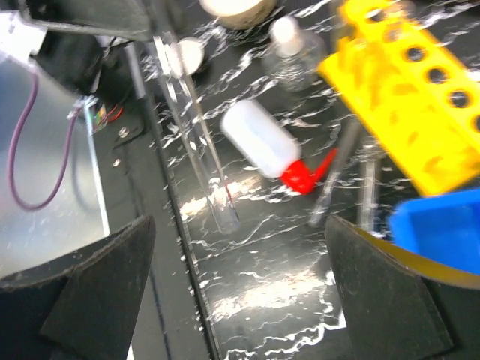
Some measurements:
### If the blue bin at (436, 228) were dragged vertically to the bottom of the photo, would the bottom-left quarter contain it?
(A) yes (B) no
B

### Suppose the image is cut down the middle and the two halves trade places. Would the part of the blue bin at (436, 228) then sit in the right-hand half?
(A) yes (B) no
B

